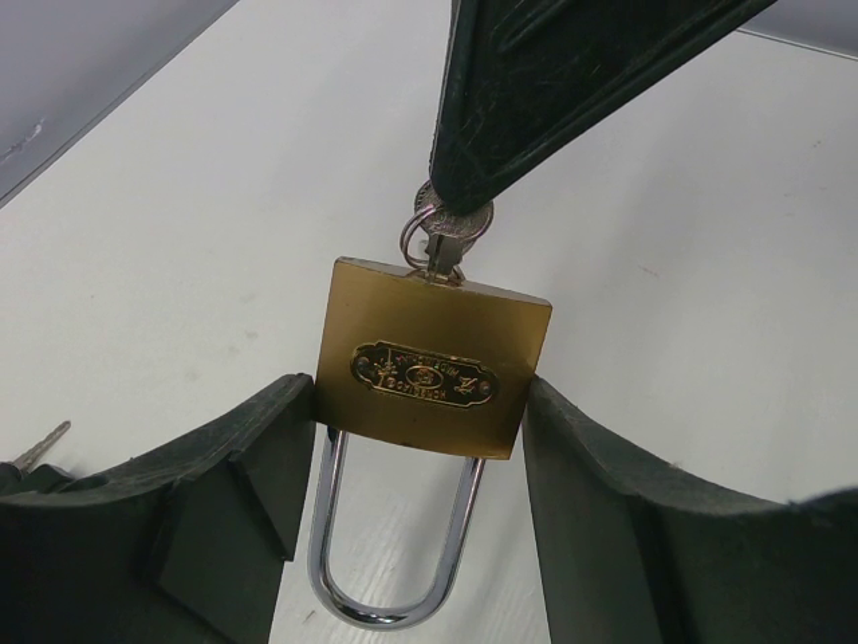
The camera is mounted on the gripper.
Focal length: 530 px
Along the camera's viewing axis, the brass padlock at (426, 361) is five inches out.
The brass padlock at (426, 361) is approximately two inches in width.
